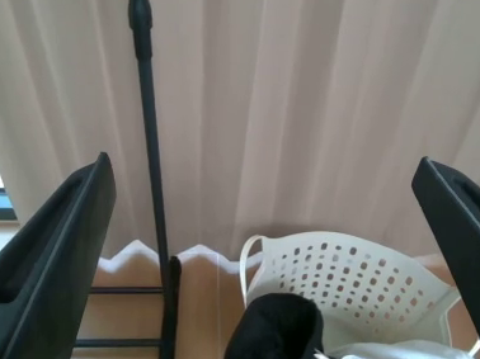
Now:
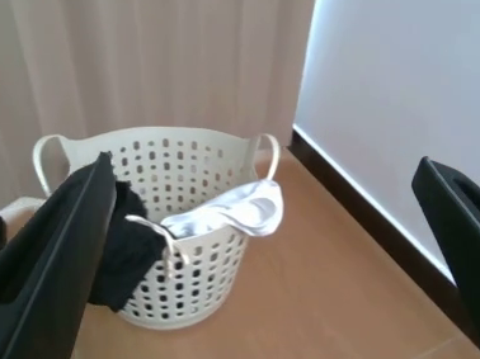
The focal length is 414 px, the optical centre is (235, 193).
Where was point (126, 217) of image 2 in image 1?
[315, 355]
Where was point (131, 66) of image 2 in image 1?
[336, 165]
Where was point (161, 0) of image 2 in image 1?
[386, 115]
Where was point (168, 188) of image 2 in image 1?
[340, 288]
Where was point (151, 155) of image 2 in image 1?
[334, 257]
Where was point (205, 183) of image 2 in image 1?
[380, 298]
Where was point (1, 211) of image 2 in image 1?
[181, 253]
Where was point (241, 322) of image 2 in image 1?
out of view
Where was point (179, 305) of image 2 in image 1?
out of view
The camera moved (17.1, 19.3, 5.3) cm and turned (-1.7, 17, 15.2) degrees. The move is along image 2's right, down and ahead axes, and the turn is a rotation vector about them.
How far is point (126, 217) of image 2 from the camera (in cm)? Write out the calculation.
Match in image 1: (315, 355)
Lens distortion: small
Corrected for the turn = (315, 355) rotated by (1.7, -17, -15.2) degrees = (229, 327)
Shift in y = 327 - 217 = 110 px
Pixels from centre = 327 - 193 = 134 px
Depth = (focal length · move down - pixels from centre · move ahead) / shift = (414 · 19.3 - 134 · 5.3) / 110 = (7990.2 - 710.2) / 110 = 7280 / 110 = 66.2 cm
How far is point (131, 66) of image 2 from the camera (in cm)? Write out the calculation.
Match in image 1: (336, 165)
Lens distortion: small
Corrected for the turn = (336, 165) rotated by (1.7, -17, -15.2) degrees = (201, 145)
Shift in y = 145 - 66 = 79 px
Pixels from centre = 145 - 193 = -48 px
Depth = (focal length · move down - pixels from centre · move ahead) / shift = (414 · 19.3 - (-48) · 5.3) / 79 = (7990.2 - (-254.4)) / 79 = 8244.6 / 79 = 104.4 cm
